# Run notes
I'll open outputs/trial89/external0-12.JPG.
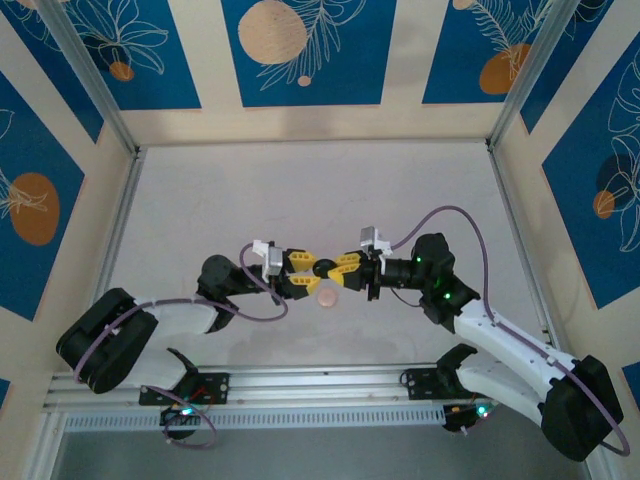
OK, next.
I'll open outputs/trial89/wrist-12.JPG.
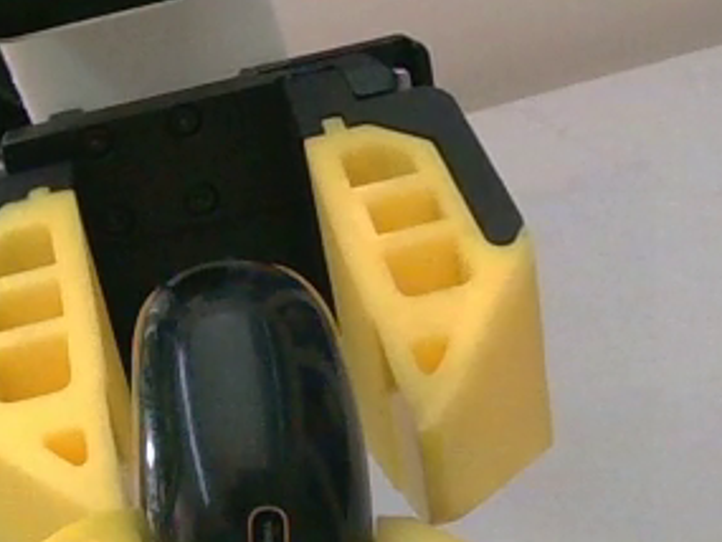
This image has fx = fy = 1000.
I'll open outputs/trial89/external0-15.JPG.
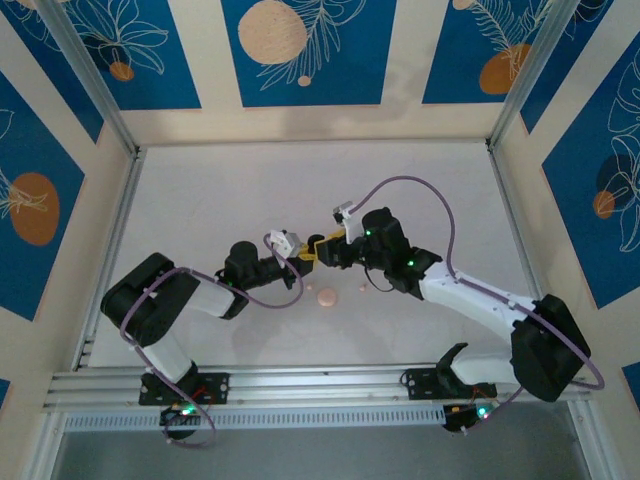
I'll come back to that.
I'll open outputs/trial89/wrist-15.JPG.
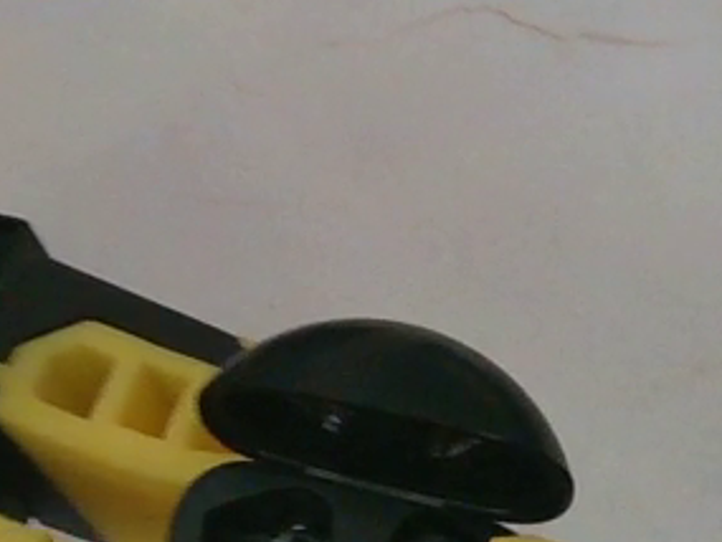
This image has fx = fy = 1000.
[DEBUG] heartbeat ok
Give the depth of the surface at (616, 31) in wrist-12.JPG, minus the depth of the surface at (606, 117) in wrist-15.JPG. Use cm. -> 48.2
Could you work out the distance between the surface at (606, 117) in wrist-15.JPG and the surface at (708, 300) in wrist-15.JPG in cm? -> 6.9
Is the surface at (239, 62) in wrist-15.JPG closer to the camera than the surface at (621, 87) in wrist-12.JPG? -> yes
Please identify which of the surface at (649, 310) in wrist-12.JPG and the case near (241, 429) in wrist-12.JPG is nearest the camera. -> case near (241, 429) in wrist-12.JPG
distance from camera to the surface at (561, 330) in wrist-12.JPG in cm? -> 50.7
